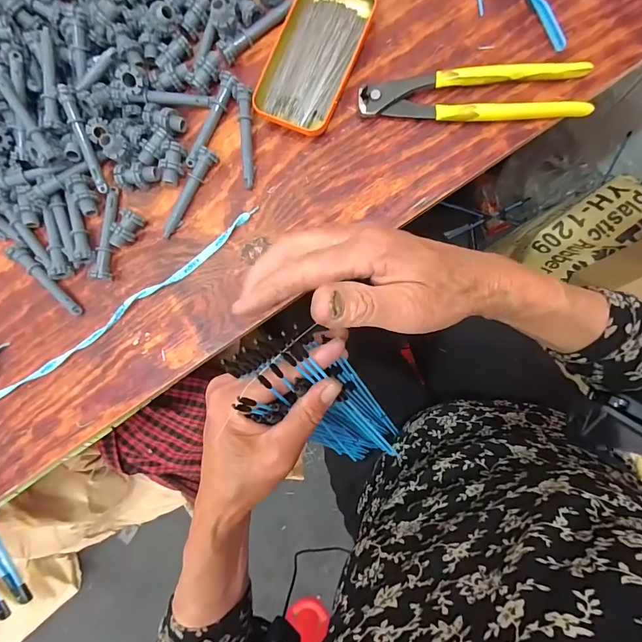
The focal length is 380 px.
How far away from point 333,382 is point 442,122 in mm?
269

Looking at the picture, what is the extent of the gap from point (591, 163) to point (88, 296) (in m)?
1.138

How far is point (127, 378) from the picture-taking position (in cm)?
39.1

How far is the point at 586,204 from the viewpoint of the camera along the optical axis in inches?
27.98

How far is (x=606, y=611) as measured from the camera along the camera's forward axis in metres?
0.162

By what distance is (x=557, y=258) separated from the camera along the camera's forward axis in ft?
2.264

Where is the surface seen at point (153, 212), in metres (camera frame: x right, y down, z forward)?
(-0.171, -0.112, 0.401)

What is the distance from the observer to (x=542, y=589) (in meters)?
0.179

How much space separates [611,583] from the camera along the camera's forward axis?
0.171m

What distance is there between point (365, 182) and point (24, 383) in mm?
407

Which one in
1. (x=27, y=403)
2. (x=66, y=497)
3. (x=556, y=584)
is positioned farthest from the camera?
(x=66, y=497)

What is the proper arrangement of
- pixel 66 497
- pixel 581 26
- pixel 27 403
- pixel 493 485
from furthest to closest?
pixel 66 497, pixel 27 403, pixel 581 26, pixel 493 485

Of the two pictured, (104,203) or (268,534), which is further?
(268,534)

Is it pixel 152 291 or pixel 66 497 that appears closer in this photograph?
pixel 152 291

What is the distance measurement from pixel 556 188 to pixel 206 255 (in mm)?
990

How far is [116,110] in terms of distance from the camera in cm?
39.4

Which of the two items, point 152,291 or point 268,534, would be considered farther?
point 268,534

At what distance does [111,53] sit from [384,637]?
513mm

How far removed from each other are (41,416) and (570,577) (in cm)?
46.8

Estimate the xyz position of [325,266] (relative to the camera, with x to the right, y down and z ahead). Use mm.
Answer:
(3, -30, 214)

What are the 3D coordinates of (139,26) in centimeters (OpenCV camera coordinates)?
(-18.3, -29.9, 39.5)

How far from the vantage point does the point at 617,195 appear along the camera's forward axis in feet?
2.283

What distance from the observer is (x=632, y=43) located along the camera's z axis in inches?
13.38
